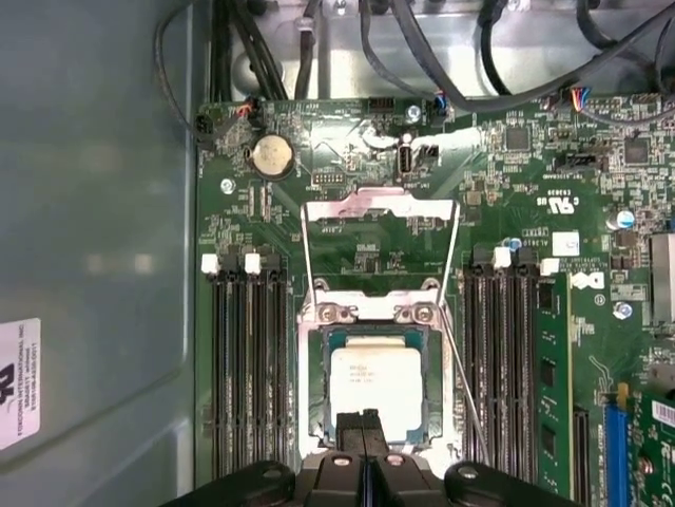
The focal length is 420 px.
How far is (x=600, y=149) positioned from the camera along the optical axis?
20.6 centimetres

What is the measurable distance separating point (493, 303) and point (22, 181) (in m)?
0.188

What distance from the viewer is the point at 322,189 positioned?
0.212 meters

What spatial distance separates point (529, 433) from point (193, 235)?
191mm

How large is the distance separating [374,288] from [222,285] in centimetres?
7.6

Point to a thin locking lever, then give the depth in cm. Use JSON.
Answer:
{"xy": [468, 392], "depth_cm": 20.2}

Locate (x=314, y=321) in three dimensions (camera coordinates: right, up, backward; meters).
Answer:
(-0.010, -0.031, -0.206)

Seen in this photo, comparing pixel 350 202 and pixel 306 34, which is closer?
pixel 350 202

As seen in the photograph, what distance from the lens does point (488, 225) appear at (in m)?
0.207

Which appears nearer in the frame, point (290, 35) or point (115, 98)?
point (115, 98)

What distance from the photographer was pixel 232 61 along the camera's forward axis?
23.2cm

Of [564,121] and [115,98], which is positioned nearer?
[115,98]

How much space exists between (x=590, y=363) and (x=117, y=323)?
211 millimetres

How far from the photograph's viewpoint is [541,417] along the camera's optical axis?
7.57 inches

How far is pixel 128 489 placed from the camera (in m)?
0.155

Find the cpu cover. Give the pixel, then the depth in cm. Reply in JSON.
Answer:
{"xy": [380, 203], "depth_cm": 20.5}

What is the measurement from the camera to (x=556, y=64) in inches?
8.75

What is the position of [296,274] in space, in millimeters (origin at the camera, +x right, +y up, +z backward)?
(-19, -8, -210)

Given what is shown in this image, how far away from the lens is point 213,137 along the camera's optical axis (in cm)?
20.0
